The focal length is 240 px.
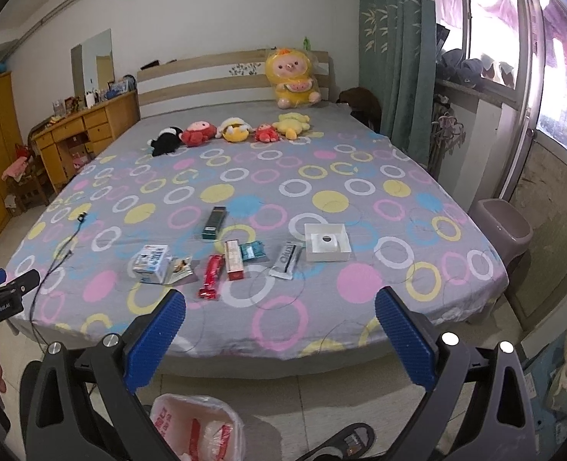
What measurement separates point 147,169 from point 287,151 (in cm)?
64.0

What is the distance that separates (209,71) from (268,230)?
1824mm

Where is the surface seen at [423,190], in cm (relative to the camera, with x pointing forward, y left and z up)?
(73.3, -50.6, 14.2)

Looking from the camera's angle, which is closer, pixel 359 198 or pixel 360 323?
pixel 360 323

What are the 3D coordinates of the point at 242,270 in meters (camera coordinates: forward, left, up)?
(0.461, 0.081, -0.080)

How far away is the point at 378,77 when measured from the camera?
1460mm

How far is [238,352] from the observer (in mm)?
373

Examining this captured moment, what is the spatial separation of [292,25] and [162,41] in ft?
3.90

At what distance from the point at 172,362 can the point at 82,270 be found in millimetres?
366

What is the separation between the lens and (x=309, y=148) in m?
1.02

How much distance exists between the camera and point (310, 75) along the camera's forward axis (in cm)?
155.7

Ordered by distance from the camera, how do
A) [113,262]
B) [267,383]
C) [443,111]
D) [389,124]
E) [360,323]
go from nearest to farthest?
[360,323], [113,262], [267,383], [443,111], [389,124]

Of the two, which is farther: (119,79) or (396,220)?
(119,79)

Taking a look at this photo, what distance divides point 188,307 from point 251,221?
28.9 cm

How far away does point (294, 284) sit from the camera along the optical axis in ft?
1.51

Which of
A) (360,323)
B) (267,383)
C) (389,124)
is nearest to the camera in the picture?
(360,323)

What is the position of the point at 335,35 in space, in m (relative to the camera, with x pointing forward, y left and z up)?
(1.527, -0.473, 1.730)

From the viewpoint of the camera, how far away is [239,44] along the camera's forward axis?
5.149ft

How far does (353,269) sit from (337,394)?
49.1cm

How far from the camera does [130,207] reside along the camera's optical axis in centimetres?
67.8

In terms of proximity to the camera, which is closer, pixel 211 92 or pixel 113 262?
pixel 113 262

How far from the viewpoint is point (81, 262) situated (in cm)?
48.3

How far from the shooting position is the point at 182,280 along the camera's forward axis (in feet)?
1.53
